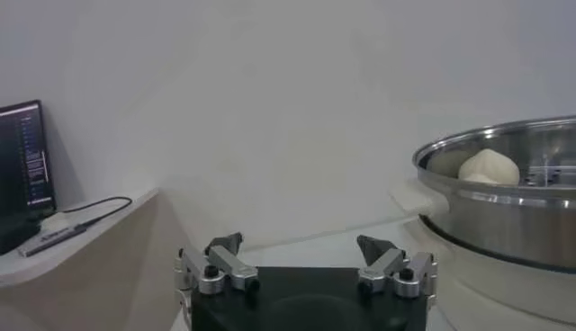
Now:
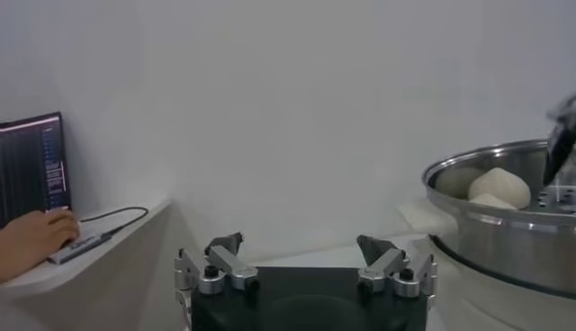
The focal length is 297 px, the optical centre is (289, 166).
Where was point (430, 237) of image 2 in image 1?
[420, 217]
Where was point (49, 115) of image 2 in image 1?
[26, 103]
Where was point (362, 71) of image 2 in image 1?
[351, 54]
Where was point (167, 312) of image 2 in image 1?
[158, 303]
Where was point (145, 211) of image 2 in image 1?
[129, 201]
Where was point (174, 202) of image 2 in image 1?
[161, 192]
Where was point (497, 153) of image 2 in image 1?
[487, 134]
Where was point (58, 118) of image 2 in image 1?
[38, 106]
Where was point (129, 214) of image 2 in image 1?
[112, 204]
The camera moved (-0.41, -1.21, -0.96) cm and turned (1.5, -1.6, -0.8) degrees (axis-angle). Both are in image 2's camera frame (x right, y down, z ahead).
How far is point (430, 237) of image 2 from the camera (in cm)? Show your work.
Match in image 1: (420, 217)
Lens distortion: small
With the camera's turn undone = (420, 217) rotated by (-1.5, 1.6, 0.8) degrees = (430, 228)
Parallax in y = 228 - 237 = -9 px, too small to triangulate
Depth by eye: about 37.0 cm
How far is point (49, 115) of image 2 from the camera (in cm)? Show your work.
Match in image 1: (26, 103)
Lens distortion: small
With the camera's turn undone = (26, 103) rotated by (-1.5, 1.6, 0.8) degrees = (43, 109)
Parallax in x = 43 - 49 = -6 px, too small to triangulate
Depth by eye: about 65.5 cm
